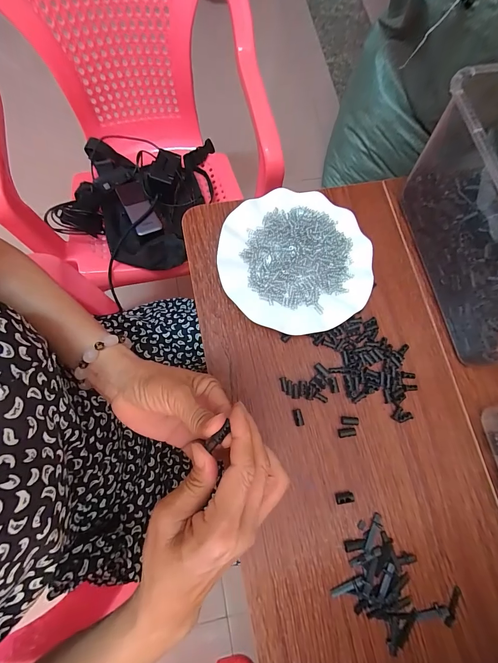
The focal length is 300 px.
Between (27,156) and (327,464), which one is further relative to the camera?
(27,156)

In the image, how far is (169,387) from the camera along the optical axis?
0.247 m

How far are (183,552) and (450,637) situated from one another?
30.6cm

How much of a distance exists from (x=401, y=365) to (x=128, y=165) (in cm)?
67.6

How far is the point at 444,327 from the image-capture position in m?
0.377

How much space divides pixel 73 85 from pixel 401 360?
28.70 inches

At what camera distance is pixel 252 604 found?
11.63 inches

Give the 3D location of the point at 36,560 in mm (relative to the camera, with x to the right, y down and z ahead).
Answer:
(-144, 156, 202)

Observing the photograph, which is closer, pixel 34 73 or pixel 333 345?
pixel 333 345

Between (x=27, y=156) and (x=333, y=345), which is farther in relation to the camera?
(x=27, y=156)

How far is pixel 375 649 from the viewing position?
11.47 inches

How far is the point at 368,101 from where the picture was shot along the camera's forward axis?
32.56 inches

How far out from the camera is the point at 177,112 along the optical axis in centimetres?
63.7

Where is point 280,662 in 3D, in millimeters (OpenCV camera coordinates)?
(30, 318, 286)

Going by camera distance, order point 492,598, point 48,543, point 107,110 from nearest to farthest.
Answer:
point 48,543
point 492,598
point 107,110

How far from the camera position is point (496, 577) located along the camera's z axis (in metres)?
0.311

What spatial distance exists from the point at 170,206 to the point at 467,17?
2.068ft

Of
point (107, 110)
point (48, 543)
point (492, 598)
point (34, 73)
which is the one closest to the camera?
point (48, 543)

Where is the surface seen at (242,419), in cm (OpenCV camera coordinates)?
(-0.5, 6.6, 22.4)

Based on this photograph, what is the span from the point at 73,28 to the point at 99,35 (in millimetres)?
39

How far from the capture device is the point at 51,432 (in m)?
0.214

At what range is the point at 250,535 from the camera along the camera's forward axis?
0.202 meters

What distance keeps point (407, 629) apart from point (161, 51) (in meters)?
0.902
